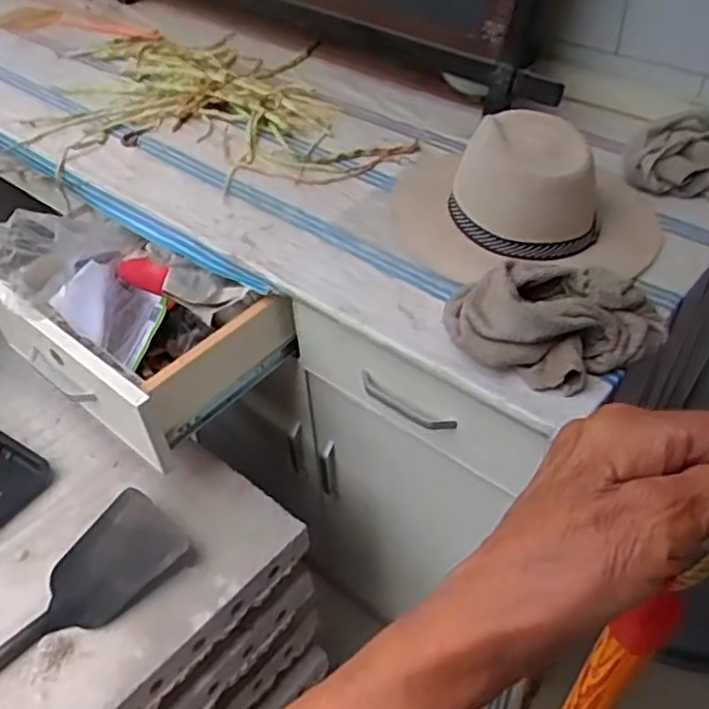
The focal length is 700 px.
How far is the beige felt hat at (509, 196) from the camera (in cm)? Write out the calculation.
Edges: (391, 213), (652, 206)
Physical size ~ 33.3 cm
Apparent size = sqrt((652 - 391)**2 + (213 - 206)**2) = 261 px
Depth = focal length * physical size / apparent size = 700 * 33.3 / 261 = 89.3 cm
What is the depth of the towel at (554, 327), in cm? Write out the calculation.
Edges: (443, 316), (667, 336)
Physical size ~ 23.1 cm
Apparent size = sqrt((667 - 443)**2 + (336 - 316)**2) = 225 px
Depth = focal length * physical size / apparent size = 700 * 23.1 / 225 = 71.9 cm
